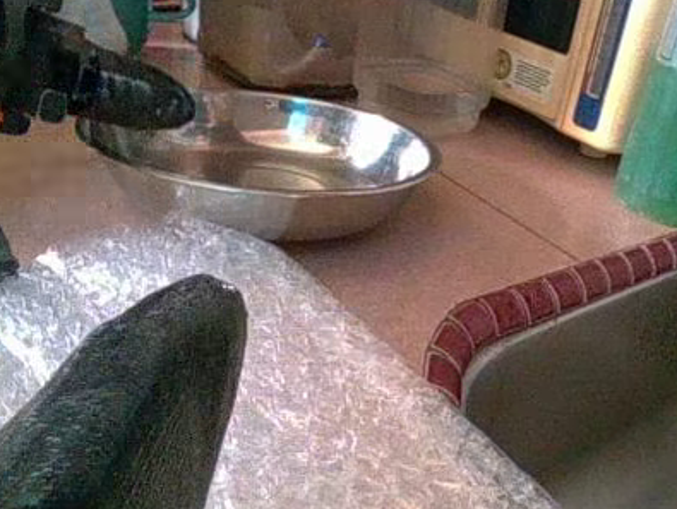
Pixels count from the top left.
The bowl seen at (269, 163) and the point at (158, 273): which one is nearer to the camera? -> point at (158, 273)
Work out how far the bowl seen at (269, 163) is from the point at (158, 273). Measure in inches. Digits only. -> 5.6
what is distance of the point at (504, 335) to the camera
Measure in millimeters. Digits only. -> 278
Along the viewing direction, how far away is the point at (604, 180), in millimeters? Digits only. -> 400
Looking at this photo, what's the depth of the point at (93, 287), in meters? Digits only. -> 0.235
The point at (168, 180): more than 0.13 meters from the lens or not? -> Yes.
